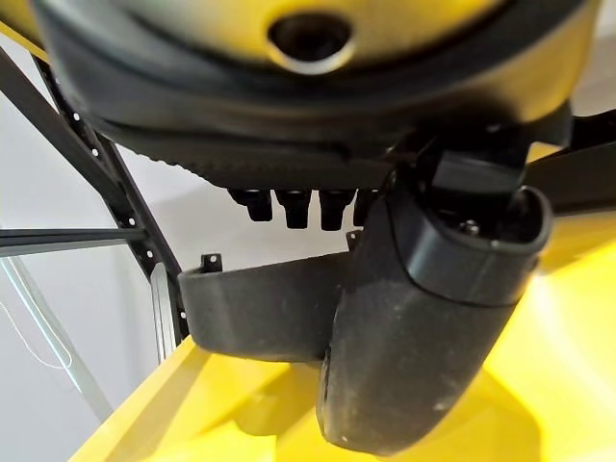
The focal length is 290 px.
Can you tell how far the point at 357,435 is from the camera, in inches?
It's roughly 3.3 inches from the lens.
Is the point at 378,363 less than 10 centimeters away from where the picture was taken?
Yep.
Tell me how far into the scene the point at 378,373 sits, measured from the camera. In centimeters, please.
Maybe 7.1 centimeters.
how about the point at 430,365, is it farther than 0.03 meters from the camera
Yep.
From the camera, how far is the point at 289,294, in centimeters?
9.1 centimeters from the camera.
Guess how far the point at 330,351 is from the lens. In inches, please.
Its depth is about 3.3 inches.
